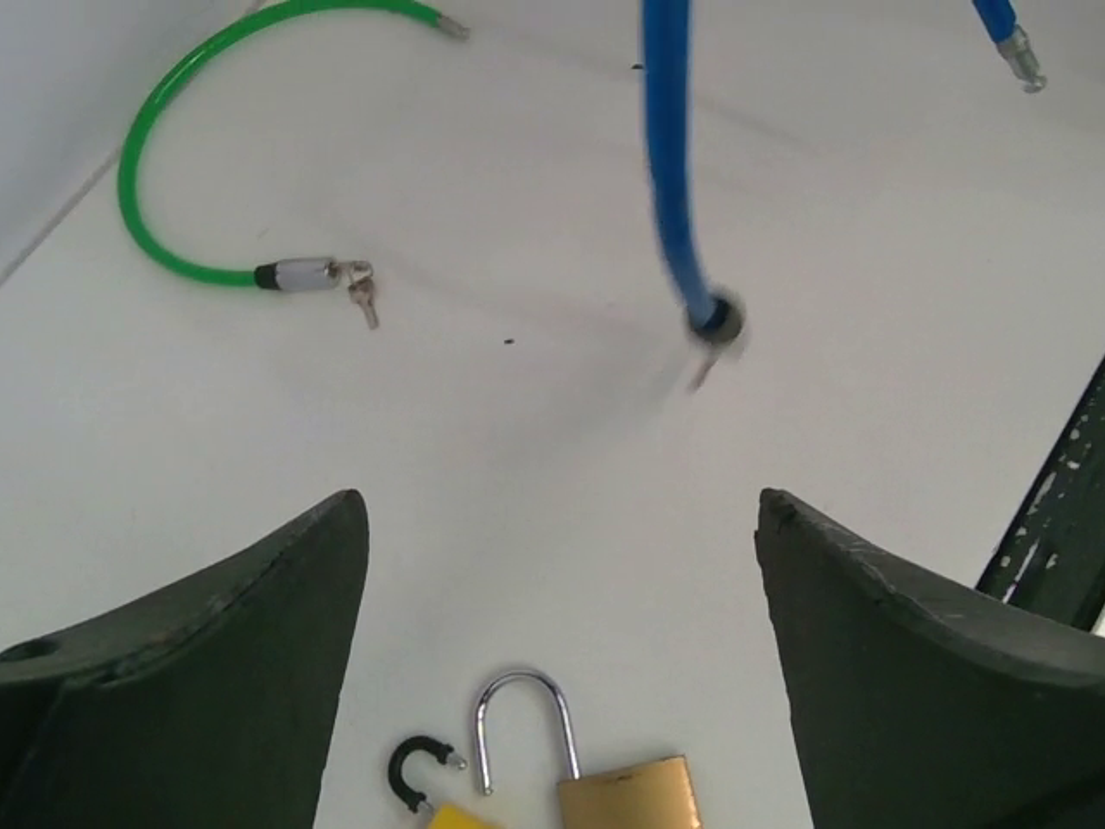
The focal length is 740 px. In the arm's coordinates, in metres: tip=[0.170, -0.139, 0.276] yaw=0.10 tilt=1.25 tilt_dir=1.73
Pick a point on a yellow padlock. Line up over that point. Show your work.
Yellow padlock: pixel (411, 743)
Spot straight below the gripper: (665, 624)
Error right in the image ≈ -0.140 m
Error up in the image ≈ -0.059 m
Image right, in the arm's axes = (cos(yaw), sin(yaw)) = (cos(0.10), sin(0.10)) = (0.995, 0.100)
Image up, in the arm's axes = (-sin(yaw), cos(yaw)) = (-0.100, 0.995)
Move = error right × image right + error up × image up = -0.140 × (0.995, 0.100) + (-0.059) × (-0.100, 0.995) = (-0.133, -0.073) m
Target = tip + move = (0.170, -0.139) + (-0.133, -0.073) = (0.037, -0.212) m
Length of the move = √((-0.133)² + (-0.073)²) = 0.152 m
Lined up before moving (within 0.02 m)? 0.152 ≥ 0.02, so no
